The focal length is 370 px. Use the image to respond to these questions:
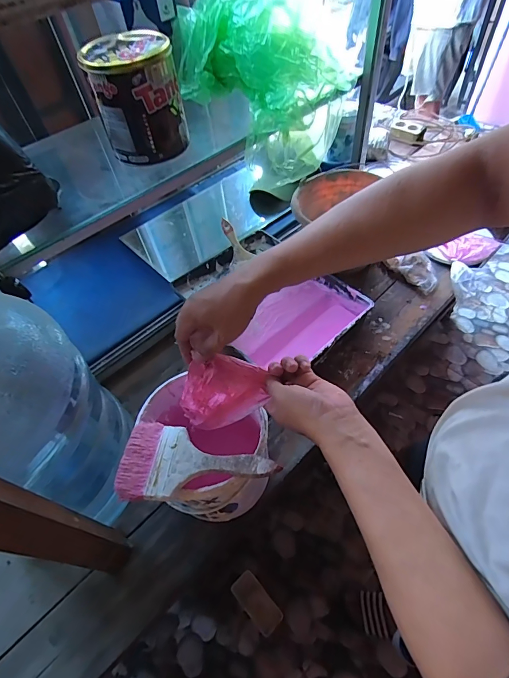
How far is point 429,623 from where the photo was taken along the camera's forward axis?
0.295 meters

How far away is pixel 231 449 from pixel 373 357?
34.7cm

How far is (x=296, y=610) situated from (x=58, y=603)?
2.708ft

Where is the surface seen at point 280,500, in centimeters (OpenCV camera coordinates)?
(8.8, 55.7, 127.2)

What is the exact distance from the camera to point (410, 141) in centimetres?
123.5

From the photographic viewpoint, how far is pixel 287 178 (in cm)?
80.0

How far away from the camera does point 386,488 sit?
0.355m

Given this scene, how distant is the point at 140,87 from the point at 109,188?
166mm

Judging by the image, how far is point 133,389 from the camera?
775 mm

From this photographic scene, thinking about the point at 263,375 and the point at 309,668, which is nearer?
the point at 263,375

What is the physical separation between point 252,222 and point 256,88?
0.644 metres

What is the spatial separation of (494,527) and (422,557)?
0.064m

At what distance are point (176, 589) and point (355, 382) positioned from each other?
47.4cm

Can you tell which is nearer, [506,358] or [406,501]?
[406,501]

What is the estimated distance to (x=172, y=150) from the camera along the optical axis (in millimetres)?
681

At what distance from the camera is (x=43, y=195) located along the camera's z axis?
560 millimetres

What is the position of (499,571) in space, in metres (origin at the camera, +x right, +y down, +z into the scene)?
(0.198, 0.189, 0.300)

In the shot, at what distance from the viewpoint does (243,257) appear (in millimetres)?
862

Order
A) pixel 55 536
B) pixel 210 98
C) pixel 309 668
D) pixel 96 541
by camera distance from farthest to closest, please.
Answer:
pixel 309 668 → pixel 210 98 → pixel 96 541 → pixel 55 536

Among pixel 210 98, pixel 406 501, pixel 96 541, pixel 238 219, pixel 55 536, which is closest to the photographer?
pixel 406 501

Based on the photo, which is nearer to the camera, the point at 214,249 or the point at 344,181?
the point at 344,181

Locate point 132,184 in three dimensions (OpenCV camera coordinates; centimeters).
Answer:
(-21.6, -27.5, 65.7)

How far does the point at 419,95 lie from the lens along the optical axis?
202.9 centimetres
